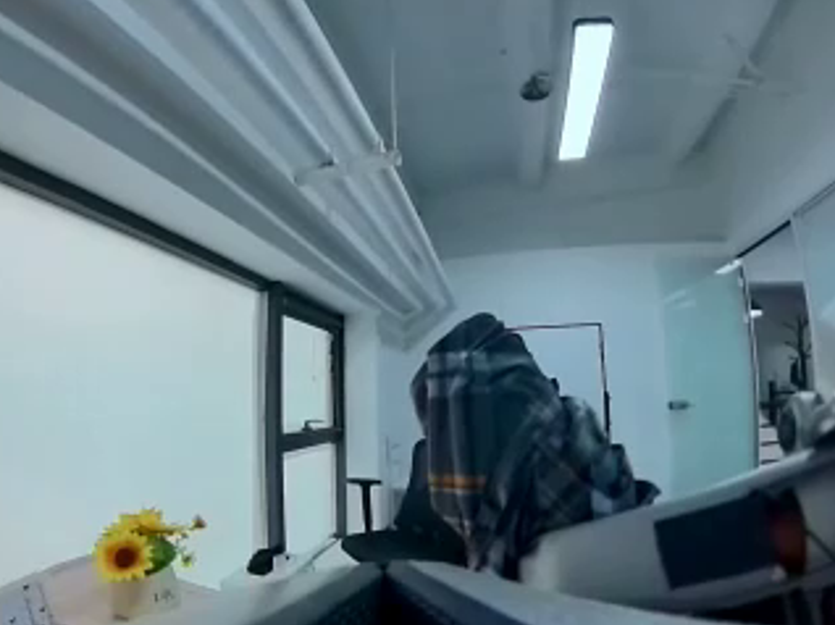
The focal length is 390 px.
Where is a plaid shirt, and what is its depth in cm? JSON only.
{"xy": [526, 460], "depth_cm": 14.0}
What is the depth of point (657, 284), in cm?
298.4
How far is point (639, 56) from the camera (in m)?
1.957
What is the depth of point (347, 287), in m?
2.398
